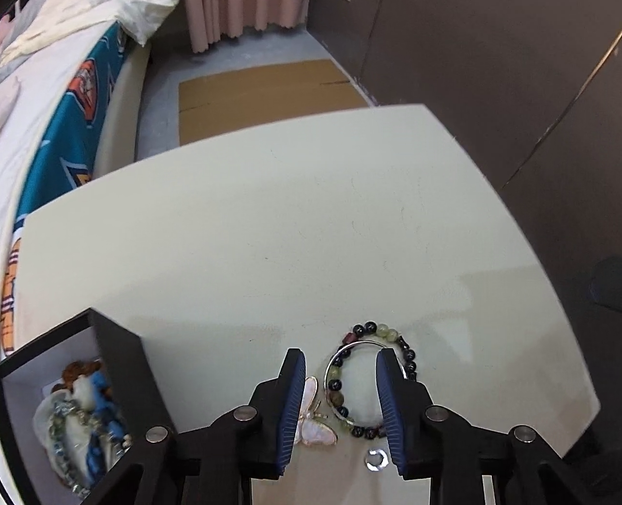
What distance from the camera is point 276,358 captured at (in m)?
0.17

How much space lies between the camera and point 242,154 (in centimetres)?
23.7

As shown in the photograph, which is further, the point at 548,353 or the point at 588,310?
the point at 588,310

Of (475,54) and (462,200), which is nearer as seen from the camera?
(462,200)

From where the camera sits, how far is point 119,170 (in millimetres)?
224

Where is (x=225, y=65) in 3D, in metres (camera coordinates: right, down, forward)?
(-0.401, -0.855, 1.122)

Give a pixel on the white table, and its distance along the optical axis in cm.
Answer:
(288, 234), 20.4 cm

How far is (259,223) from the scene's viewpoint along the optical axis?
0.21 m

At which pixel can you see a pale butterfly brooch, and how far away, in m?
(315, 416), 0.150 m

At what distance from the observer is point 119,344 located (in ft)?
0.41

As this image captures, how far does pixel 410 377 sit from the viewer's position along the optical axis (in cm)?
16.2

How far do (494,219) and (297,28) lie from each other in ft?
5.72

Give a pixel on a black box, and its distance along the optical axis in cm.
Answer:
(119,360), 11.6 cm

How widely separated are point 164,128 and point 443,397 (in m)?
1.10

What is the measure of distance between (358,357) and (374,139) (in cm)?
19.3

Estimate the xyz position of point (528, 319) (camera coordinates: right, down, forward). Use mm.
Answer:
(168, 49, 182)

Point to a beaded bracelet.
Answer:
(375, 331)

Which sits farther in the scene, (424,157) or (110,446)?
(424,157)

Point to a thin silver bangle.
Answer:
(332, 360)

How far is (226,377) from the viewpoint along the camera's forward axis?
15.7 cm

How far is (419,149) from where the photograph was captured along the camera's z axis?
25.6 centimetres

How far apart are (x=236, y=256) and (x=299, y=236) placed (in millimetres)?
44

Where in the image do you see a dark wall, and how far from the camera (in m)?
(530, 65), 0.396 m
